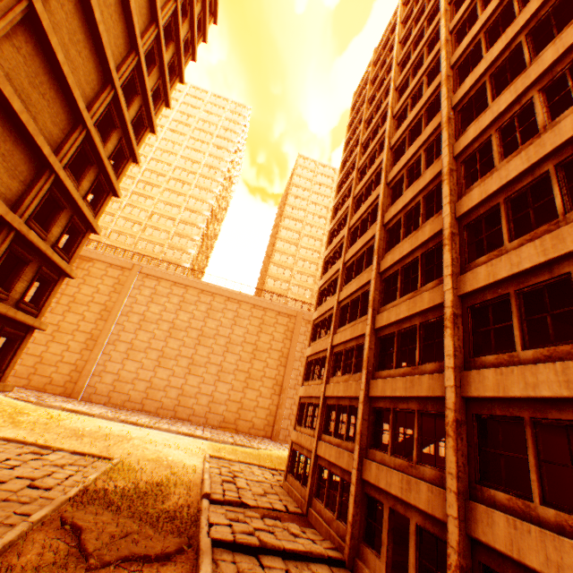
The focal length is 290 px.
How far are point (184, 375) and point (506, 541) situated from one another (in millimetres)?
37580

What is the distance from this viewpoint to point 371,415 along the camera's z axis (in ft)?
38.9

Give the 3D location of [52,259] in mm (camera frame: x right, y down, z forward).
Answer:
(-11434, -1334, 13992)

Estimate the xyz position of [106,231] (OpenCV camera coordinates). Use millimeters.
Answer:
(-32409, -9892, 51469)

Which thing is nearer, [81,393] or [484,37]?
[484,37]

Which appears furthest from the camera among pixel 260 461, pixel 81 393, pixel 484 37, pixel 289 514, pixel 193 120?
pixel 193 120

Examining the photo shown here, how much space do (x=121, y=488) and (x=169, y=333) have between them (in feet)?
91.9

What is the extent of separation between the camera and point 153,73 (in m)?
19.0

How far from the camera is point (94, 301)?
38469mm

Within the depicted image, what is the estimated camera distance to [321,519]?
13.1 metres

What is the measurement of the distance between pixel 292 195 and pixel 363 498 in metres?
61.1

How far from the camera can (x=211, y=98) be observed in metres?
68.8

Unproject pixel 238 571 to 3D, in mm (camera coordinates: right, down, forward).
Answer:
(-1365, 8126, 8164)

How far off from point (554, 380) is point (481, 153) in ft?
30.2

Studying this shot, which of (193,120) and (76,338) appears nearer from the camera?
(76,338)

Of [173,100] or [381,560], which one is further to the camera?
[173,100]

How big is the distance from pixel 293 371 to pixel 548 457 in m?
30.9

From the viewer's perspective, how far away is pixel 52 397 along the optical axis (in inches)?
1202

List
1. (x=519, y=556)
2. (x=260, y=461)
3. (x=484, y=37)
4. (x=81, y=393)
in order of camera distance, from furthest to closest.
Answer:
(x=81, y=393) → (x=260, y=461) → (x=484, y=37) → (x=519, y=556)

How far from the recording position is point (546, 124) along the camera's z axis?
7883mm

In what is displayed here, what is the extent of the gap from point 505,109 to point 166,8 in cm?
2046

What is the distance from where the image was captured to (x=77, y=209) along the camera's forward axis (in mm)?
15281

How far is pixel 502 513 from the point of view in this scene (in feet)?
19.6
